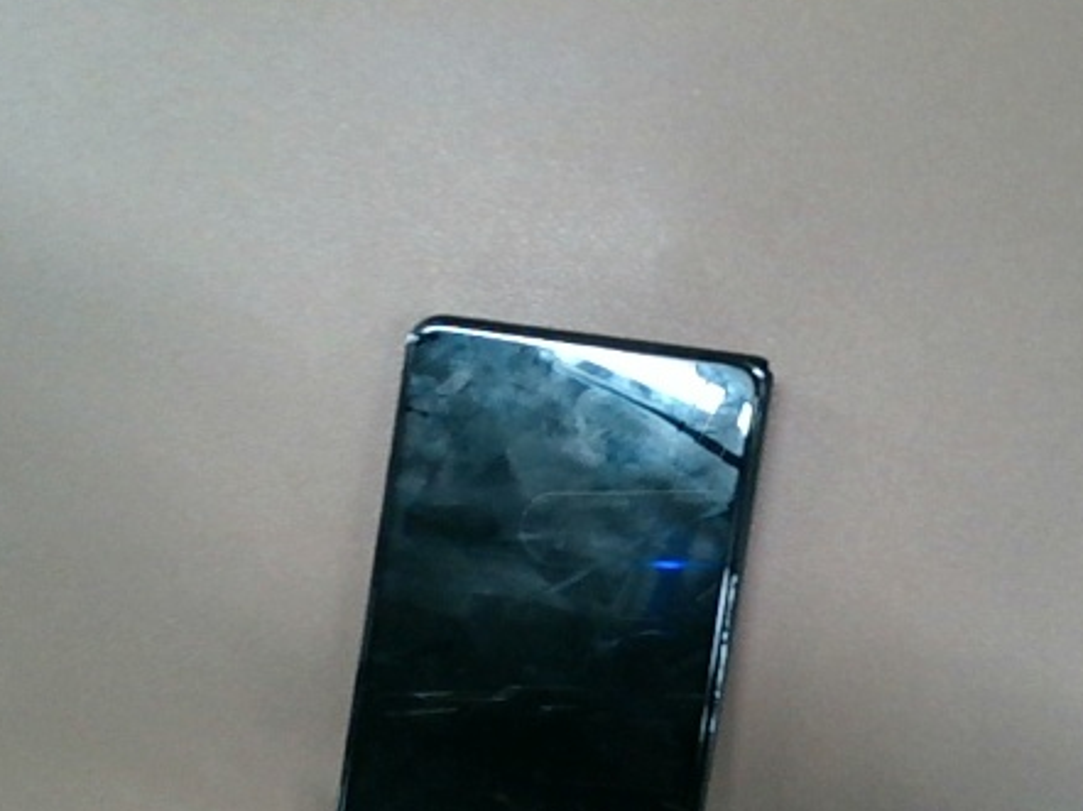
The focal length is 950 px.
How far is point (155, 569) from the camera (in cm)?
20.4
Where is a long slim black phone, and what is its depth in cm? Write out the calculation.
Location: (574, 474)
Opposite edges: (356, 697), (710, 751)
Size in pixels = √((710 - 356)² + (751 - 697)²) = 358 px
Actual size ≈ 7.1 cm
Depth = focal length · actual size / size in pixels = 950 · 7.1 / 358 = 18.8 cm
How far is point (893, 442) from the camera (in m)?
0.187
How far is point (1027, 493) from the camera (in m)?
0.185
